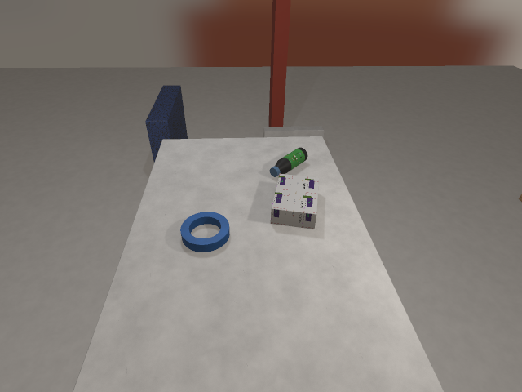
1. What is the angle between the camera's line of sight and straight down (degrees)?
53
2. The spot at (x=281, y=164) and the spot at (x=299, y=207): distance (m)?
0.214
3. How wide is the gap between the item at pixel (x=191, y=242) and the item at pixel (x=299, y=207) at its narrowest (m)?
0.105
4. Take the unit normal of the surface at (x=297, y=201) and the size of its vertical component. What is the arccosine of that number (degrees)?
0
